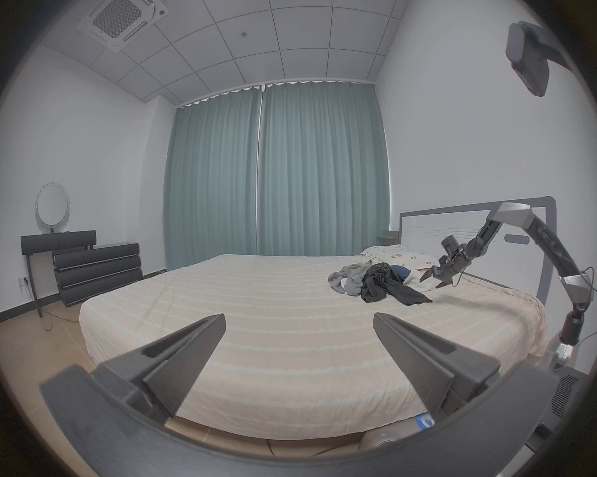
Camera-to-spot at pixel (267, 340) range? I need it in feet.
1.3
From the camera, how far is the spot at pixel (187, 159)? I need it in feet.
6.6
How far does the spot at pixel (234, 215) lie from the point of view of this shot? I need it in feet.
6.6
What distance is there between the spot at pixel (267, 340) and the spot at pixel (203, 118)? I need it in feet.
9.9
What is the true 3D distance from the spot at pixel (171, 172) to the spot at pixel (290, 99)? I need it in feet.
7.0
